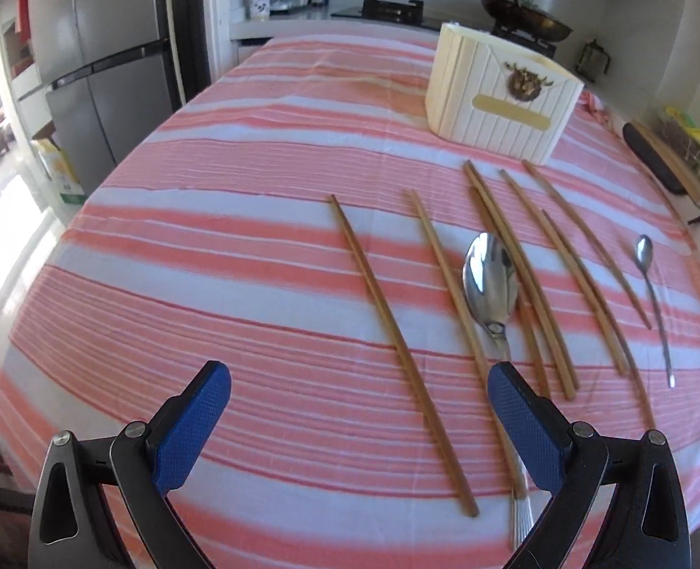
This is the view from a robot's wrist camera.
Question: camera to the point at (230, 444) distance pls
Tell me briefly.
Answer: The camera is 13.1 centimetres from the point at (230, 444).

Question: Say the depth of the point at (220, 341). Tell me briefly.
Answer: 16.2 centimetres.

Question: Judging by depth only, is the point at (177, 208) nearer to the viewer than the point at (360, 485)? Write 1 for yes and 0 for no.
Answer: 0

Question: How much farther away does the point at (602, 247) sit than the point at (154, 279)? Tell me briefly.
Answer: Roughly 5.0 centimetres farther from the camera.

Question: Camera-to-point at (579, 284) range? Tell me briefly.
Answer: The depth is 20.4 centimetres.

Question: I'd like to know the distance between the point at (220, 341) and the point at (230, 444). Tell me briefly.
Answer: Looks like 5.9 centimetres.

